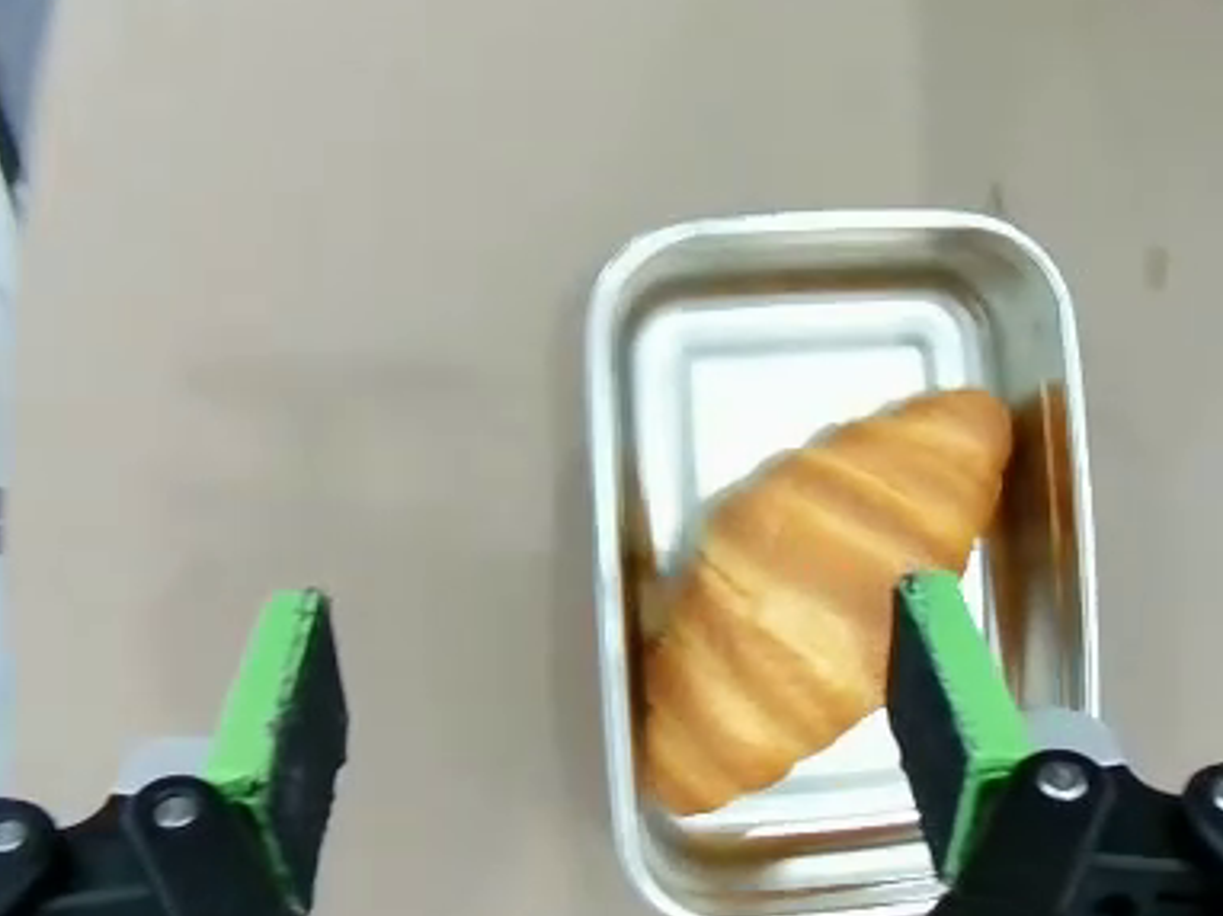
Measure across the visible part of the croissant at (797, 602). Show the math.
Physical size ≈ 13.6 cm
Edge pixels: (669, 809), (926, 395)
Apparent size = √((926 - 669)² + (809 - 395)²) = 487 px
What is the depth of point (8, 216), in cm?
118.4
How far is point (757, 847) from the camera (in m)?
0.33
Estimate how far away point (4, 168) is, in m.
1.21
